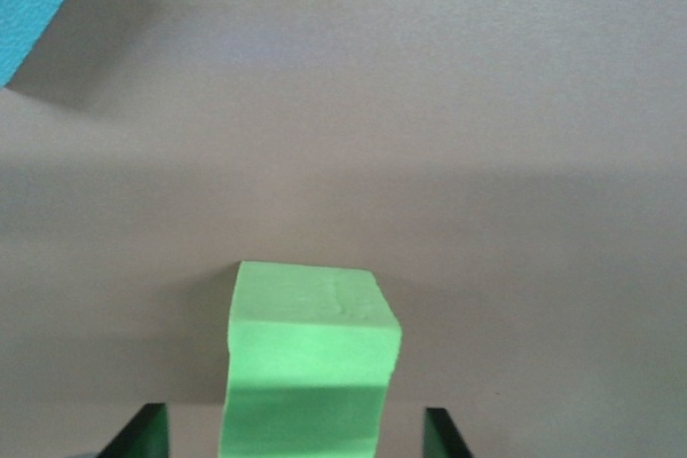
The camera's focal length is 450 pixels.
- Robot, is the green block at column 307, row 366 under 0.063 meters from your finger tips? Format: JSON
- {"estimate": true}
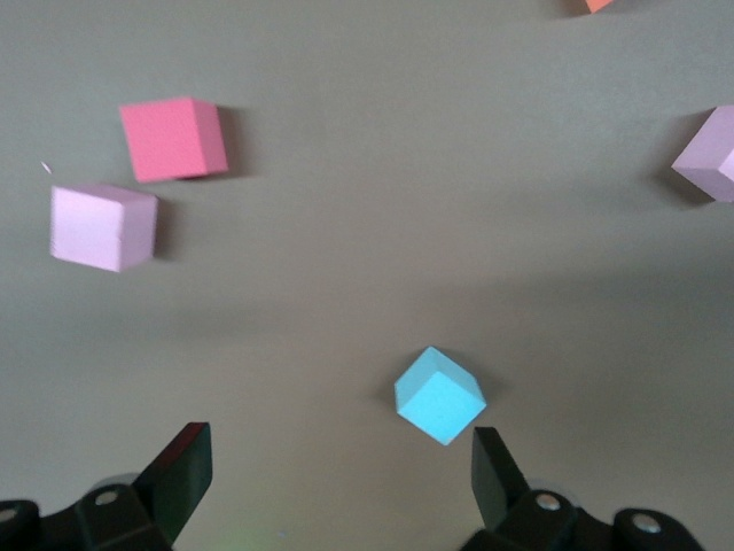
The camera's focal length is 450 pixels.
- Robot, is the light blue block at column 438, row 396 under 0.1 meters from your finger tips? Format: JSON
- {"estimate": false}
